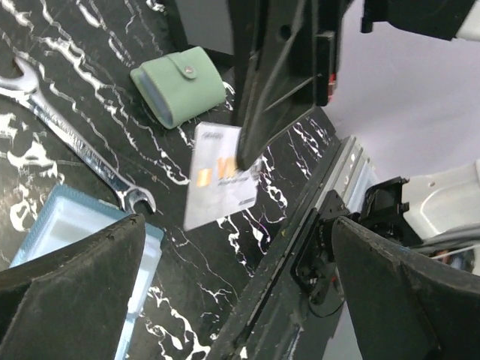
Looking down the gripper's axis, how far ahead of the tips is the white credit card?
The white credit card: 4 cm.

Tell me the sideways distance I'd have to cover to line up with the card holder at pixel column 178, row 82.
7 cm left.

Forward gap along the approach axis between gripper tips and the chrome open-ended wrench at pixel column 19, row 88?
I'd say 15 cm.

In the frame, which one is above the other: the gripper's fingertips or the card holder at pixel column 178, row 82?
In the frame, the card holder at pixel column 178, row 82 is above the gripper's fingertips.

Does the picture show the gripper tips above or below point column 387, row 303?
The gripper tips appear above point column 387, row 303 in the picture.

